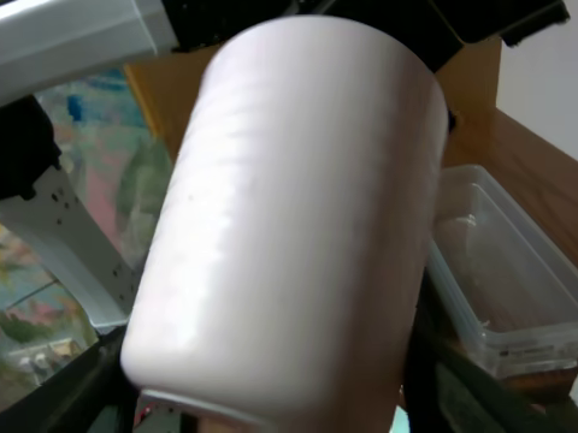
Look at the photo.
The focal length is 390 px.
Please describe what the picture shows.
The picture shows a pale, pinkish-white cylindrical object resembling a cup close to the camera, with parts of a gripper around it, a clear plastic container on the right and a multicoloured patterned surface on the left.

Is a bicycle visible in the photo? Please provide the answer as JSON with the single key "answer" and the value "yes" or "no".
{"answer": "no"}

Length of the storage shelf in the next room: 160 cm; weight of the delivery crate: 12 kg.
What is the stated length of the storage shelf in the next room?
The stated length of the storage shelf is 160 cm.

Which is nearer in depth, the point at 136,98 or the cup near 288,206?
The cup near 288,206

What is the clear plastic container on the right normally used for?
It is normally used for storing food or other small items.

